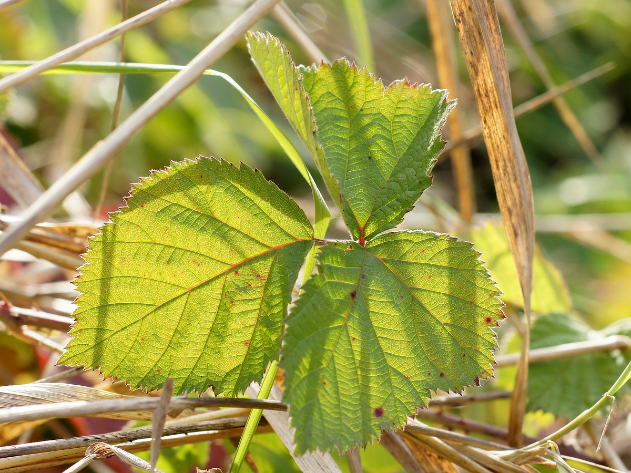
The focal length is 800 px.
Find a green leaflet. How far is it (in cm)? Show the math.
Pixel: (190, 280)
Edges: (104, 373), (277, 188)
Size in the image = sqrt((277 - 104)**2 + (373 - 188)**2) = 253 px
Physical size ~ 4.7 cm
Depth = focal length * physical size / size in the image = 800 * 4.7 / 253 = 14.9 cm
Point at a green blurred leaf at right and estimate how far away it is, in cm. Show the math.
Pixel: (508, 277)
Edges: (471, 230), (567, 312)
Size in the image = sqrt((567 - 471)**2 + (312 - 230)**2) = 126 px
Physical size ~ 3.4 cm
Depth = focal length * physical size / size in the image = 800 * 3.4 / 126 = 21.6 cm
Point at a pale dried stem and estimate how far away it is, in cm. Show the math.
Pixel: (533, 104)
Edges: (438, 157), (614, 63)
Size in the image = sqrt((614 - 438)**2 + (157 - 63)**2) = 200 px
Physical size ~ 5.3 cm
Depth = focal length * physical size / size in the image = 800 * 5.3 / 200 = 21.2 cm
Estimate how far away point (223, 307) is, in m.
0.150
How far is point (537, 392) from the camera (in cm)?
19.4
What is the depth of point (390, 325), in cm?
14.9
